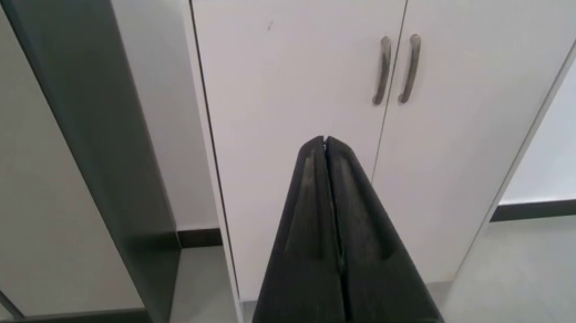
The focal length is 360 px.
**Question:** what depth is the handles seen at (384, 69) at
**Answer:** That's 45.0 cm.

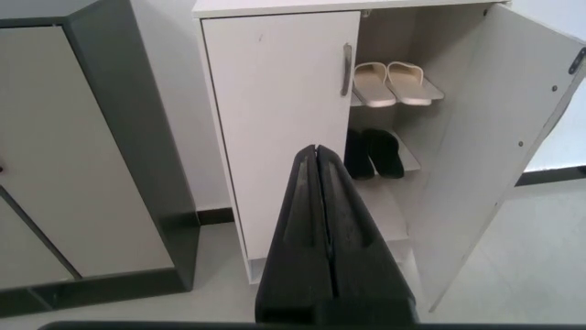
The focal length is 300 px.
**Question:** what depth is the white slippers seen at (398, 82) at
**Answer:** That's 63.1 cm.

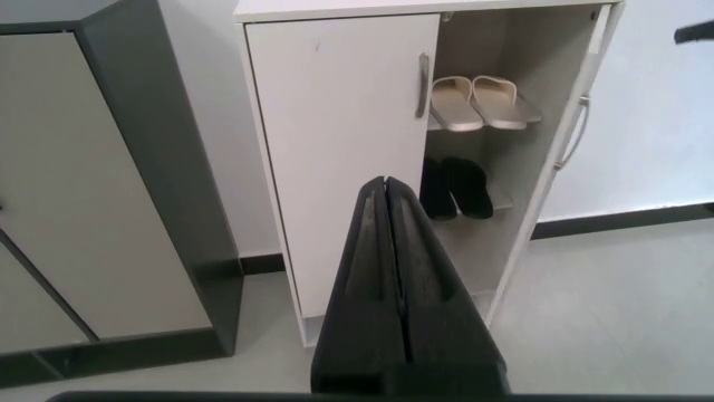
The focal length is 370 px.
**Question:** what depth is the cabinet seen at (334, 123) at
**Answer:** That's 52.0 cm.

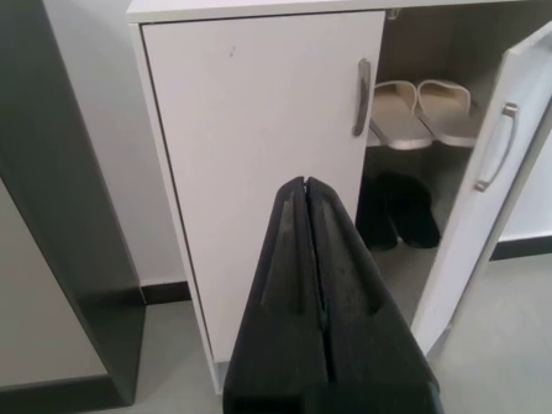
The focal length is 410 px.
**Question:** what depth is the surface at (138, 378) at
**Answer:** That's 84.8 cm.

